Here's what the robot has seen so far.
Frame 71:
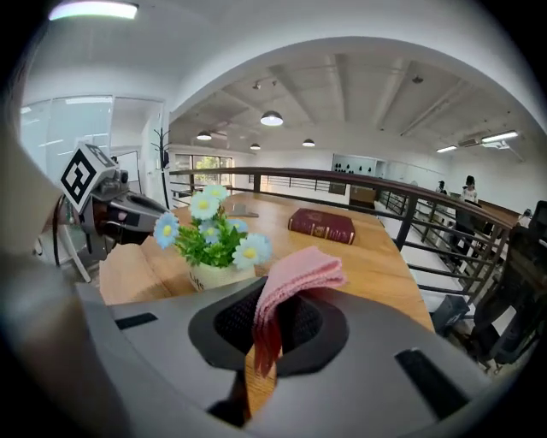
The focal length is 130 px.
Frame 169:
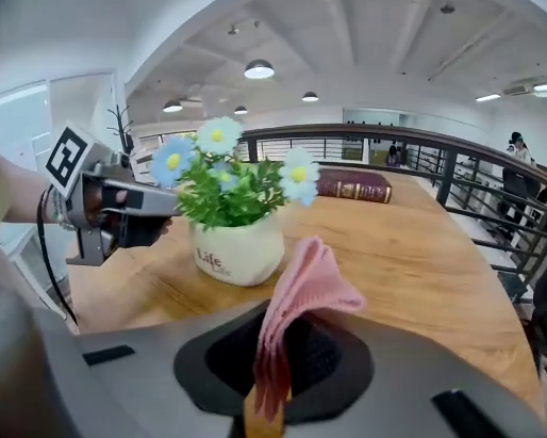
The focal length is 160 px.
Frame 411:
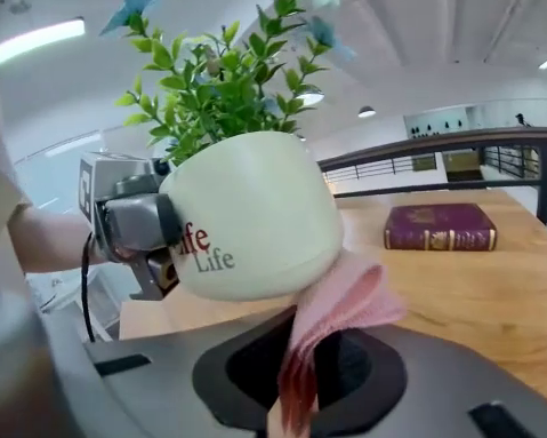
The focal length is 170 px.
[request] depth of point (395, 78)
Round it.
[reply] It's 315 centimeters away.
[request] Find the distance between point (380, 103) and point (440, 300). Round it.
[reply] Straight line: 584 centimeters.
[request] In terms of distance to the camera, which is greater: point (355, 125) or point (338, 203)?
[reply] Point (355, 125) is the farther one.
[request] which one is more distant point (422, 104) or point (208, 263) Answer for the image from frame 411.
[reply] The farther one is point (422, 104).
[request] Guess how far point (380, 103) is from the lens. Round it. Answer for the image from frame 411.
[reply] Its depth is about 389 centimeters.
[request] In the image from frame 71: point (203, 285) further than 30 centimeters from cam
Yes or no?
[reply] no
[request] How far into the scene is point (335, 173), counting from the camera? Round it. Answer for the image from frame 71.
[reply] 81 centimeters, roughly.
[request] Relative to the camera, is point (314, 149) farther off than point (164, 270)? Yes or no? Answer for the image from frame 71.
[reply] yes
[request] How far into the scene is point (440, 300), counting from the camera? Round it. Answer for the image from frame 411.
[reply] Close to 15 centimeters.
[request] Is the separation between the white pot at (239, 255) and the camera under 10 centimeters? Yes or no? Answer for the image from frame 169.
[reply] no
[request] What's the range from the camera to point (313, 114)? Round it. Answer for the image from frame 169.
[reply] 484 centimeters from the camera.
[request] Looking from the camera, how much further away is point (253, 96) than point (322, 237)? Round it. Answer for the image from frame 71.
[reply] Point (253, 96) is 258 centimeters farther back.
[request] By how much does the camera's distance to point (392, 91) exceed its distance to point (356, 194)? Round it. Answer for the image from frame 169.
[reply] Approximately 298 centimeters.
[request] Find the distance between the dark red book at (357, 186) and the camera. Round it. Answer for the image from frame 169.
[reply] 38 centimeters from the camera.
